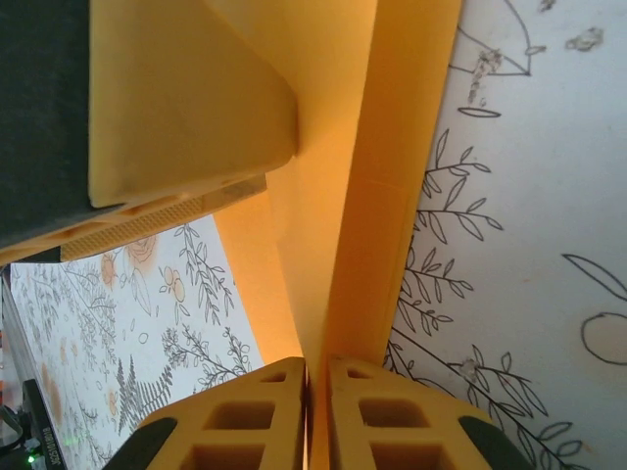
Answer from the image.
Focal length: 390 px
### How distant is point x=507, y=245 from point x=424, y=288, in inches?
0.7 inches

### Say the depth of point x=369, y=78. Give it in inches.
2.9 inches

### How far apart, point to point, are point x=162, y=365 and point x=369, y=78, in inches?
6.2 inches

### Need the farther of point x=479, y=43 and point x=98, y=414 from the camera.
Point x=98, y=414

